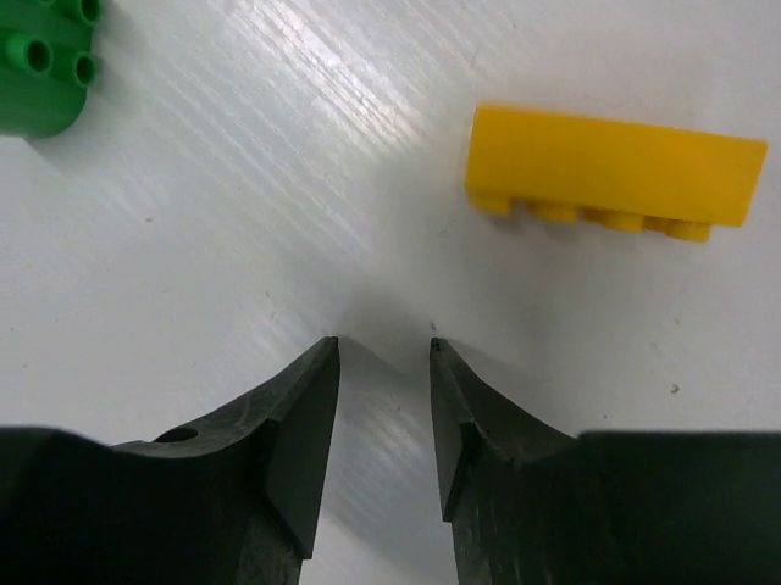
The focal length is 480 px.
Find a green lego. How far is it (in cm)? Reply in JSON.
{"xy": [46, 61], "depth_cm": 11.6}
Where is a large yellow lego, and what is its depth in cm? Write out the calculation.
Location: (636, 177)
Edge pixels: (470, 155), (752, 193)
Apparent size = sqrt((752 - 470)^2 + (193 - 155)^2) = 285 px
True size ≈ 6.7 cm
Distance from the camera = focal length * true size / apparent size = 480 * 6.7 / 285 = 11.3 cm
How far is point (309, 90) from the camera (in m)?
0.132
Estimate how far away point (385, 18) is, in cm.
12.6
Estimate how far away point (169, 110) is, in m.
0.135
